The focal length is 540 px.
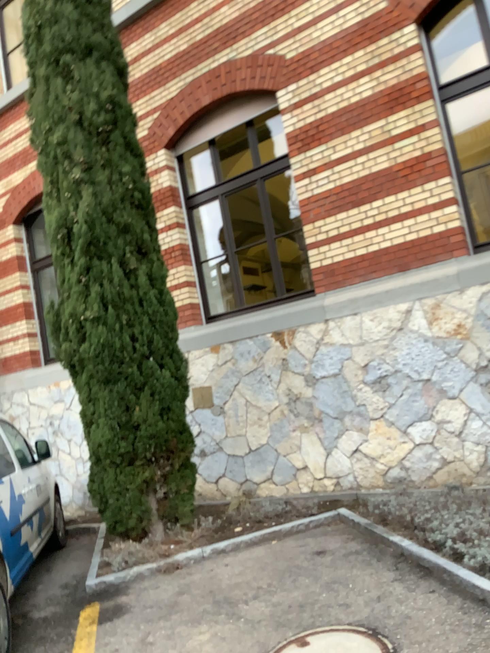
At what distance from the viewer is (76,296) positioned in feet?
16.3

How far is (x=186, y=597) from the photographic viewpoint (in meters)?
3.89

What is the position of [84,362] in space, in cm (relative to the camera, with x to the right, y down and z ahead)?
(-147, 39, 494)

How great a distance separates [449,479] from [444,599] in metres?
1.54

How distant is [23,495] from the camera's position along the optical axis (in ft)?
15.1

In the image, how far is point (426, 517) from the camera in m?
3.76

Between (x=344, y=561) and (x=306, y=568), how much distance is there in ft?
0.94

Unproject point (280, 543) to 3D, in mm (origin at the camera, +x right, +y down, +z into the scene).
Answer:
(319, 1937, 4637)

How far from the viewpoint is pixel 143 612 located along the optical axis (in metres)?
3.80

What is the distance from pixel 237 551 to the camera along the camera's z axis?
4.65 metres

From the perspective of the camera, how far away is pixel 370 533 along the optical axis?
172 inches

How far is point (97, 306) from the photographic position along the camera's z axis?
498cm

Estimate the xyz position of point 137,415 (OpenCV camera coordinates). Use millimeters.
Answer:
(-971, 883, 4914)

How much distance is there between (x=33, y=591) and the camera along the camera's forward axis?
4.44 m
